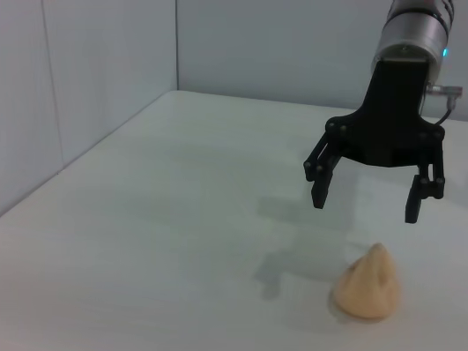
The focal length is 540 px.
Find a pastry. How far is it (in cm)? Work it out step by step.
Location: (367, 284)
Endpoints: (350, 265), (393, 313)
Size in pixels = √((393 - 350)² + (313 - 265)²) = 64 px
Real size ≈ 5.6 cm
Depth = focal length × real size / size in pixels = 540 × 5.6 / 64 = 47.2 cm
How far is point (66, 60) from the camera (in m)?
0.655
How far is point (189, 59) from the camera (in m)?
0.980
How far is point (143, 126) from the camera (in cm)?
84.0
